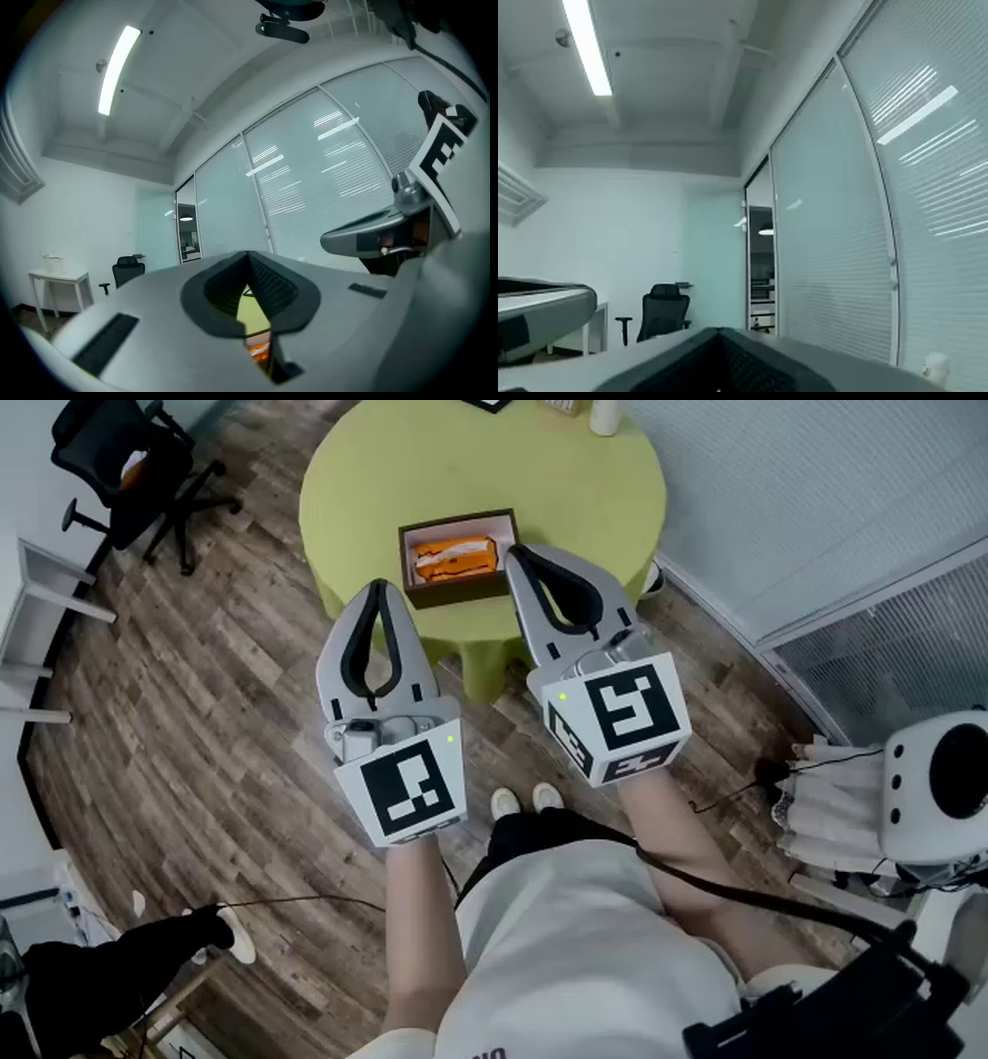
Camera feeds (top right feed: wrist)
Operator: How much distance lies between the spot at [733, 179] and the spot at [583, 63], point to point (feet)? Tell me briefly.
Robot: Roughly 7.5 feet.
Operator: Camera-to-spot at [702, 108] range (feet)? Tell me briefly.
Robot: Looks like 10.1 feet.
Operator: What's the range from the camera to the spot at [827, 298] (feet)? Tell me briefly.
Robot: The camera is 3.6 feet from the spot at [827, 298].
Operator: Does the spot at [733, 179] fall at a range of less than 4.6 feet from the camera? True or false?
Robot: False.
Operator: Given 6.7 feet, is the spot at [727, 238] nearer the camera than that? True or false?
Robot: False.
Operator: I need the depth offset of the spot at [583, 63] relative to the spot at [856, 62], please. (Unit: feet) Tell me briefly.
Robot: By about 1.6 feet.
Operator: Report the depth value at the spot at [852, 224]. (Unit: feet) Tell me briefly.
Robot: It's roughly 3.4 feet from the lens.
